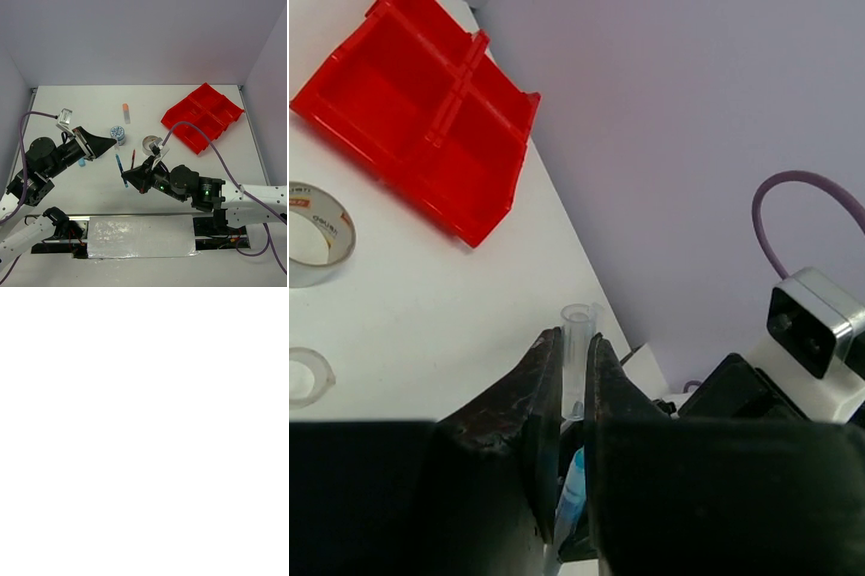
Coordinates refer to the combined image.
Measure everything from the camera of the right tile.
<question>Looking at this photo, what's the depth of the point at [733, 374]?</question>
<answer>236 mm or so.</answer>
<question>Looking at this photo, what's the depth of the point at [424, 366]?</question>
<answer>505 mm or so.</answer>
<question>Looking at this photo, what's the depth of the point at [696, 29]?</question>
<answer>714 mm or so.</answer>
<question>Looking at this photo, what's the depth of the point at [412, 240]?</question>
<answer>554 mm or so.</answer>
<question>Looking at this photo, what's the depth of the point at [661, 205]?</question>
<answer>804 mm or so.</answer>
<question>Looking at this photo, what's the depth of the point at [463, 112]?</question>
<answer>639 mm or so.</answer>
